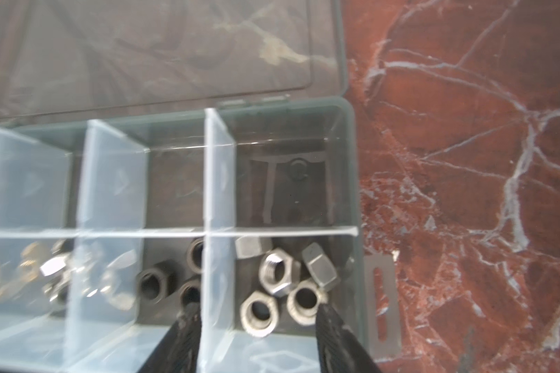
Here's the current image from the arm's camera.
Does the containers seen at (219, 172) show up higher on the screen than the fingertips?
Yes.

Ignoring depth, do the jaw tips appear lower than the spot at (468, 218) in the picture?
Yes.

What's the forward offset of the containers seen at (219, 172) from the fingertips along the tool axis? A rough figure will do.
60 mm.

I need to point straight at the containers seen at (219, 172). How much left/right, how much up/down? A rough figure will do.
Left by 19 mm, up by 31 mm.

